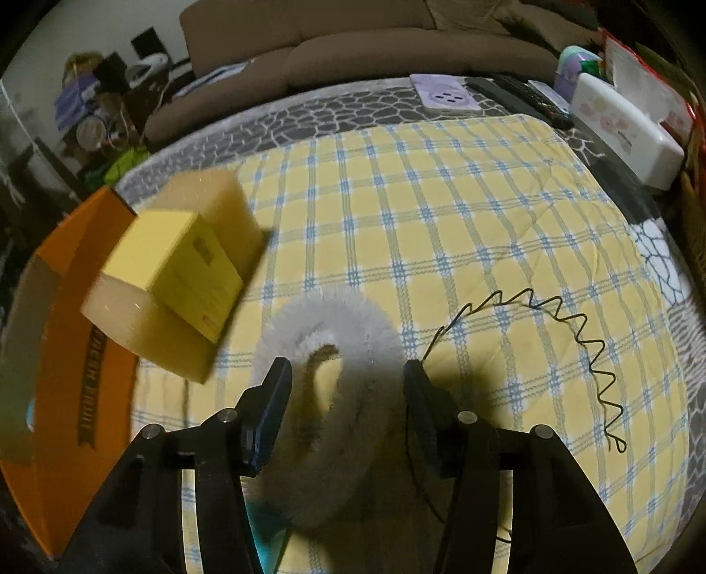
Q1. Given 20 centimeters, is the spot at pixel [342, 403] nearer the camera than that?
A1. Yes

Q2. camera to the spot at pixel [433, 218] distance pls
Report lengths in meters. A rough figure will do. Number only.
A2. 0.18

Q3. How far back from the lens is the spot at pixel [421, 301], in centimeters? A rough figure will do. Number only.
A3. 15

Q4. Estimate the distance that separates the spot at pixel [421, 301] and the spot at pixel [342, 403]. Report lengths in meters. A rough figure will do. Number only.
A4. 0.07

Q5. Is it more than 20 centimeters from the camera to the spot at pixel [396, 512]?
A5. No

